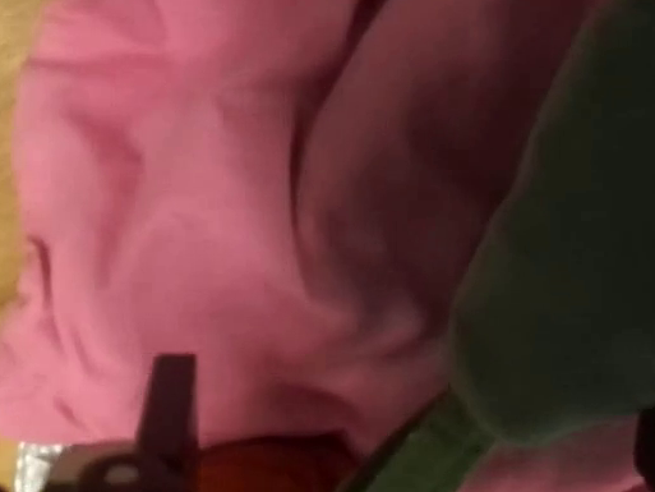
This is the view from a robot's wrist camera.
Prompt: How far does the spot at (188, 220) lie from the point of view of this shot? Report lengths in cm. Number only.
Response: 18.3

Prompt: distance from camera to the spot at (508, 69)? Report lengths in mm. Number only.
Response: 172

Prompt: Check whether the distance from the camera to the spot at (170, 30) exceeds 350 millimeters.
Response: No.

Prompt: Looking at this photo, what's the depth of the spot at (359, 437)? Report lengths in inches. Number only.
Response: 8.4

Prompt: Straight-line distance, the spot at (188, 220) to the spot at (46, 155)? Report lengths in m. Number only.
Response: 0.037

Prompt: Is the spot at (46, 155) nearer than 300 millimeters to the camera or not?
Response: Yes.

